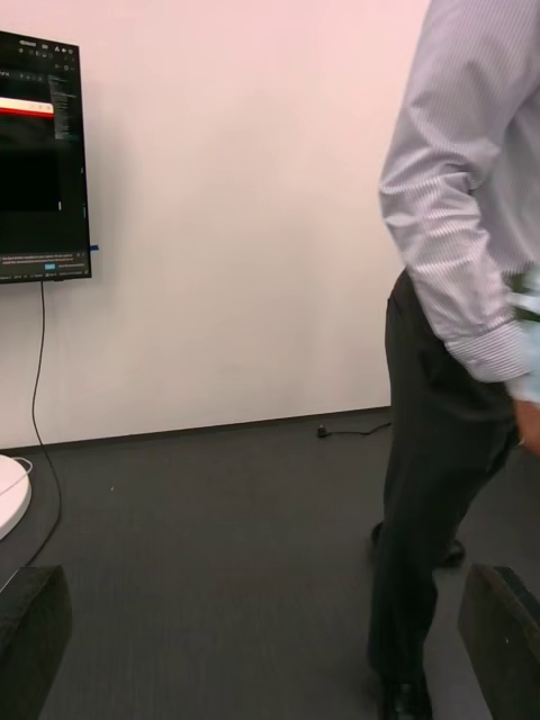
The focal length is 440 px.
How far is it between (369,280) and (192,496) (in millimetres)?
1125

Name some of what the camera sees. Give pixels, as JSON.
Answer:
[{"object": "standing person", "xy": [450, 225]}]

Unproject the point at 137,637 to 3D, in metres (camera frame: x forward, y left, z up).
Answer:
(1.138, 0.338, -0.723)

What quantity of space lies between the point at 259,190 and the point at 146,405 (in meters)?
0.962

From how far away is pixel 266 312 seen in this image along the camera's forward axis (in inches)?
70.91

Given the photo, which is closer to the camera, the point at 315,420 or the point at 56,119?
the point at 56,119

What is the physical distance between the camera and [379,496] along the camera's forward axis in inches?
65.17

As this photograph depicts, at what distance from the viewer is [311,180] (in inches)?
64.17

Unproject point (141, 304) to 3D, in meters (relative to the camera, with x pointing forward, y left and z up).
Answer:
(1.634, 0.468, 0.208)

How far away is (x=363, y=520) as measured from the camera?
1546 millimetres

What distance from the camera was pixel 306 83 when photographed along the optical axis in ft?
4.879

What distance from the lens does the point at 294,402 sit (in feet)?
6.722

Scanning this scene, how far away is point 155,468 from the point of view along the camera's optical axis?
172.7cm

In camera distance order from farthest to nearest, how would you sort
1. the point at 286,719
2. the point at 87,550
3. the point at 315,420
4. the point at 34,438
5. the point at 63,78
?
the point at 315,420 → the point at 34,438 → the point at 87,550 → the point at 63,78 → the point at 286,719

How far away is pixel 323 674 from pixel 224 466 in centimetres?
82.5

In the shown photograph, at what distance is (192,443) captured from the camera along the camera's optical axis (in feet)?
6.163

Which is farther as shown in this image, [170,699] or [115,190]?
[115,190]

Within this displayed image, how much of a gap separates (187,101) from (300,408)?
1322 mm
